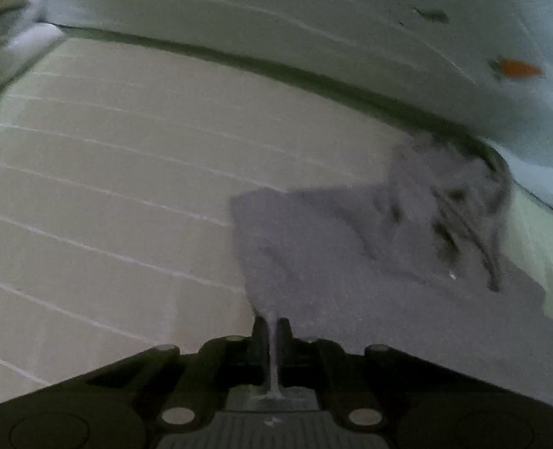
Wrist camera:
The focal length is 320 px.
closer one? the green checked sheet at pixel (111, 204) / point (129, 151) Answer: The green checked sheet at pixel (111, 204) sits closer.
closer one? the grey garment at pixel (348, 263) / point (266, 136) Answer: The grey garment at pixel (348, 263) sits closer.
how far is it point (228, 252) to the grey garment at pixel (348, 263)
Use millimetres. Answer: The distance is about 83 mm.
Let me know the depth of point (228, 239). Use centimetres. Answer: I'd say 21.0 cm.
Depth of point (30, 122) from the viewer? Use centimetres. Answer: I'd say 21.4 cm.
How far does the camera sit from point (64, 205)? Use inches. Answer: Its depth is about 7.3 in.
